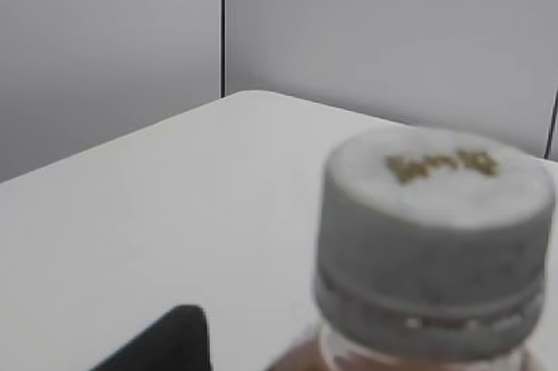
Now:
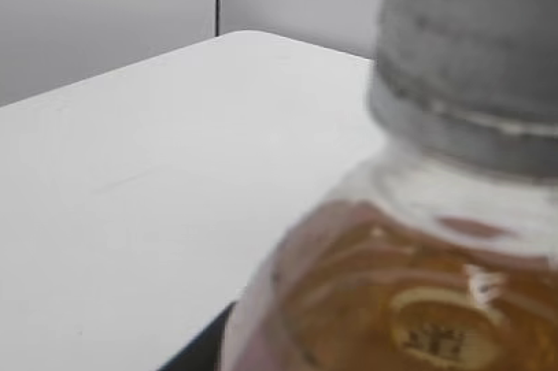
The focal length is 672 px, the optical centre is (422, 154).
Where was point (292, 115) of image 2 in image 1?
[293, 172]
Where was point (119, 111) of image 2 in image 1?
[126, 172]
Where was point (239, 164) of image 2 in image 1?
[240, 224]
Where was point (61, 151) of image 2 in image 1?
[68, 214]
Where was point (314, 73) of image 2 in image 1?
[316, 128]
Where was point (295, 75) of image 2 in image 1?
[297, 131]
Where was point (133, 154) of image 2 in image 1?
[138, 215]
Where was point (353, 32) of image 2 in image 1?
[354, 86]
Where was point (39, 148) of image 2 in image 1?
[47, 211]
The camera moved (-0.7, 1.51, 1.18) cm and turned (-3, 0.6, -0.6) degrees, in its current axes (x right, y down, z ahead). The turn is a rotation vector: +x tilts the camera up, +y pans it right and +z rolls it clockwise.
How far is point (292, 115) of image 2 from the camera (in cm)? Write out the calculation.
Match in image 1: (293, 172)
Lens distortion: small
Without the rotation = (293, 172) rotated by (3, -0.6, 0.6) degrees = (286, 135)
Disparity in y = 135 - 115 = 20 px
Pixels from centre = 135 - 154 = -19 px
Depth = (focal length * move down - pixels from centre * move ahead) / disparity = (672 * 1.51 - (-19) * 1.18) / 20 = (1014.72 - (-22.42)) / 20 = 1037.14 / 20 = 51.9 cm
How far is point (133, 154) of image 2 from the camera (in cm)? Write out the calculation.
Match in image 1: (138, 215)
Lens distortion: small
Without the rotation = (138, 215) rotated by (3, -0.6, 0.6) degrees = (130, 177)
Disparity in y = 177 - 154 = 23 px
Pixels from centre = 177 - 154 = 23 px
Depth = (focal length * move down - pixels from centre * move ahead) / disparity = (672 * 1.51 - 23 * 1.18) / 23 = (1014.72 - 27.14) / 23 = 987.58 / 23 = 42.9 cm
